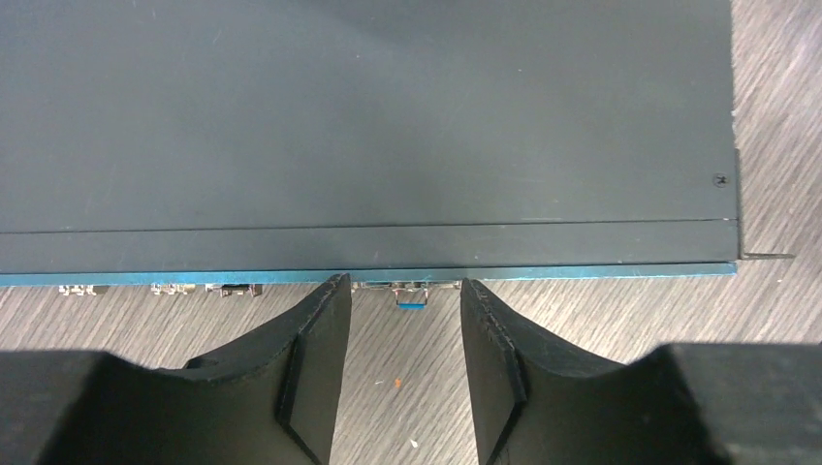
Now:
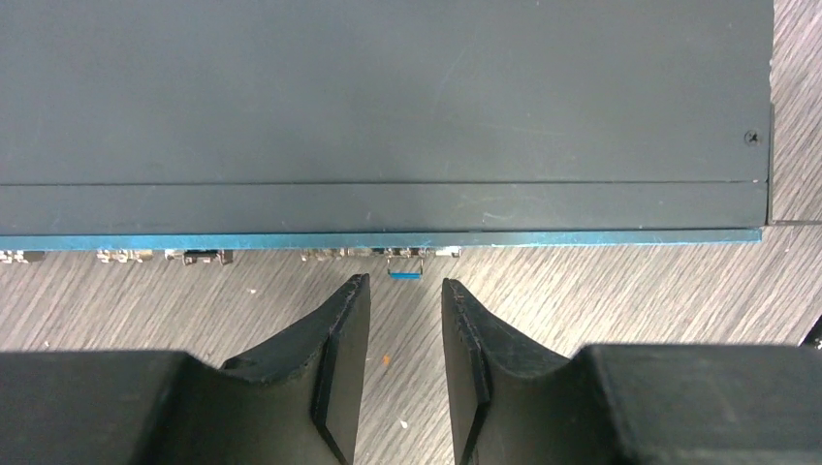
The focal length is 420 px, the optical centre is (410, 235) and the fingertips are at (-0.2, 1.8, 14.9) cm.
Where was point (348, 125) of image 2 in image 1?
[358, 177]
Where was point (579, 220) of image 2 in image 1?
[562, 256]
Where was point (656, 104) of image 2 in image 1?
[629, 152]
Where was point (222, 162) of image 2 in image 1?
[254, 210]
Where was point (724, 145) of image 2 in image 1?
[695, 188]
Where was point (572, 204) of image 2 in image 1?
[556, 242]
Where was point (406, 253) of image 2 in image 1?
[411, 286]
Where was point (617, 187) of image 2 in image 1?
[597, 226]
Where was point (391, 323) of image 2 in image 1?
[401, 349]
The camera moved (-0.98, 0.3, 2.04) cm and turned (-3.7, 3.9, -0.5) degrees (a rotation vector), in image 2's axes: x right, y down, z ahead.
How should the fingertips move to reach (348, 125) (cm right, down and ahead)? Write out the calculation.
Match in image 1: (358, 177)
Lens distortion: small
Without the rotation = (358, 177) rotated by (3.7, -3.9, 0.5) degrees = (329, 148)
Parallax in y = 148 − 125 = 23 px
Pixels from centre = 148 − 235 = -87 px
Depth = (focal length × move down − pixels from centre × move ahead) / parallax = (420 × 0.3 − (-87) × 2.04) / 23 = (126 − (-177.48)) / 23 = 303.48 / 23 = 13.2 cm
Right of the camera = (x − centre x) × depth / focal length = (348 − 410) × 13.2 / 420 = -1.9 cm
Down from the camera = (y − centre y) × depth / focal length = (125 − 235) × 13.2 / 420 = -3.5 cm
From the fingertips = (right, down, depth) − fingertips = (-1.9, -3.5, 13.2) − (-0.2, 1.8, 14.9) = (-1.7, -5.3, -1.7) cm
Between the fingers? no
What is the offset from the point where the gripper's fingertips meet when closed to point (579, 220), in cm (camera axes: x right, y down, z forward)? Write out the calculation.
Match in image 1: (562, 256)
Lens distortion: small
Without the rotation = (562, 256) rotated by (3.7, -3.9, 0.5) degrees = (530, 230)
Parallax in x = 530 − 579 = -49 px
Pixels from centre = 530 − 410 = 120 px
Depth = (focal length × move right − pixels from centre × move ahead) / parallax = (420 × (-0.98) − 120 × 2.04) / (-49) = (-411.6 − 244.8) / (-49) = -656.4 / (-49) = 13.4 cm
Right of the camera = (x − centre x) × depth / focal length = (579 − 410) × 13.4 / 420 = 5.4 cm
Down from the camera = (y − centre y) × depth / focal length = (220 − 235) × 13.4 / 420 = -0.5 cm
From the fingertips = (right, down, depth) − fingertips = (5.4, -0.5, 13.4) − (-0.2, 1.8, 14.9) = (5.6, -2.3, -1.5) cm
Between the fingers? no
